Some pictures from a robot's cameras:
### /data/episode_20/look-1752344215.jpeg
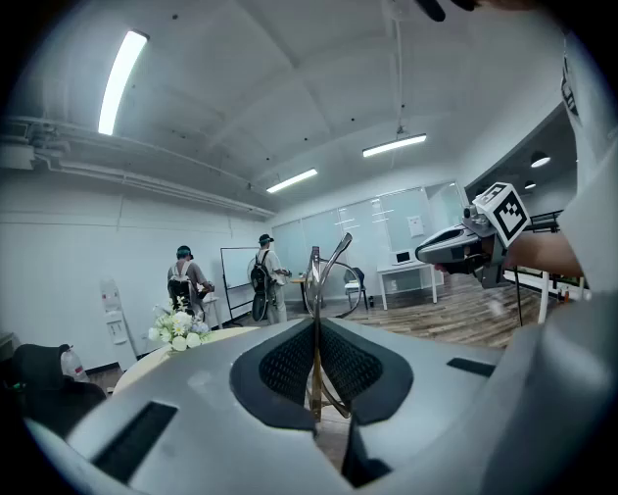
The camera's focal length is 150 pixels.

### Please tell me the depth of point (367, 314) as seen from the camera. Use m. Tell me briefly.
The range from the camera to point (367, 314) is 2.38 m.

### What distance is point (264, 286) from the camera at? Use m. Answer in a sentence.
From where the picture was taken, point (264, 286) is about 2.24 m away.

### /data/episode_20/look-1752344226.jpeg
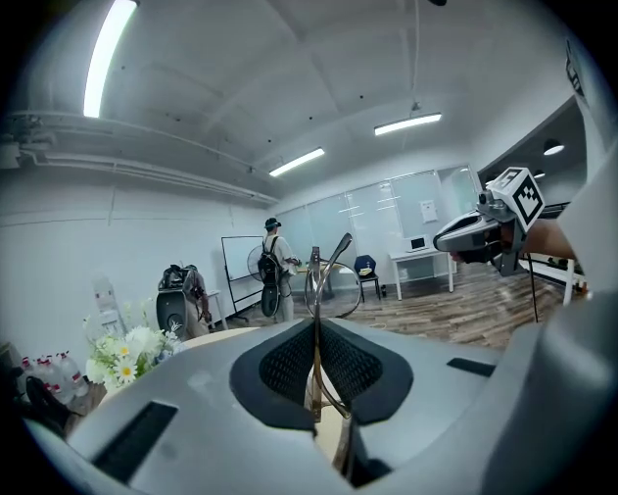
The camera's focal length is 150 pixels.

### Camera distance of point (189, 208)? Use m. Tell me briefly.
The camera is separated from point (189, 208) by 2.31 m.

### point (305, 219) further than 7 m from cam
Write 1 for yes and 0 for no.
0

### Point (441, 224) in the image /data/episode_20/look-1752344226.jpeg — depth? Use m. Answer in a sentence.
The z-distance from the camera to point (441, 224) in the image /data/episode_20/look-1752344226.jpeg is 2.47 m.

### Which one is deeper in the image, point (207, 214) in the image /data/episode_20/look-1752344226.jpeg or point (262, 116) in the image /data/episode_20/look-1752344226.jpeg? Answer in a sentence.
Checking point (262, 116) in the image /data/episode_20/look-1752344226.jpeg against point (207, 214) in the image /data/episode_20/look-1752344226.jpeg, the farther from the camera turns out to be point (207, 214) in the image /data/episode_20/look-1752344226.jpeg.

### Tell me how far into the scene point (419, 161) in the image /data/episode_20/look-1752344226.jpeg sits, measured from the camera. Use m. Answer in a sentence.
The range from the camera to point (419, 161) in the image /data/episode_20/look-1752344226.jpeg is 2.56 m.

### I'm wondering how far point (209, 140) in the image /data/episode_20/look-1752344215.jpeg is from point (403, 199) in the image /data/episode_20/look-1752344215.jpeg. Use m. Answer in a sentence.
The vector from point (403, 199) in the image /data/episode_20/look-1752344215.jpeg to point (209, 140) in the image /data/episode_20/look-1752344215.jpeg has a length of 4.25 m.

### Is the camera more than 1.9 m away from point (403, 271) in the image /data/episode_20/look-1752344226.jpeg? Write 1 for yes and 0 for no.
1

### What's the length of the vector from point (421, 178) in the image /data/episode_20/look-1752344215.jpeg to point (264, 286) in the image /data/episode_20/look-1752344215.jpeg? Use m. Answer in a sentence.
The Euclidean distance from point (421, 178) in the image /data/episode_20/look-1752344215.jpeg to point (264, 286) in the image /data/episode_20/look-1752344215.jpeg measures 4.08 m.

